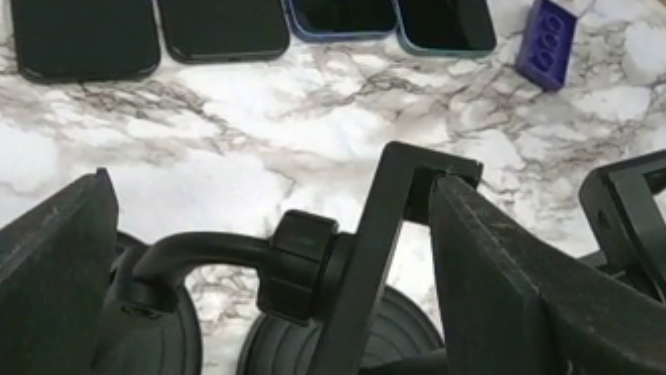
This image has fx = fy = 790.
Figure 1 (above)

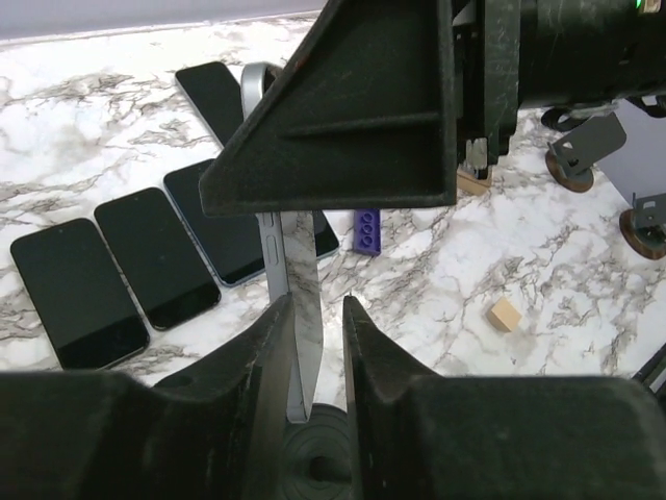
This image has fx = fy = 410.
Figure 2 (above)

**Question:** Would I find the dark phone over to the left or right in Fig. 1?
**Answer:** right

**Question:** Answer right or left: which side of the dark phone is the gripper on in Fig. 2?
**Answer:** right

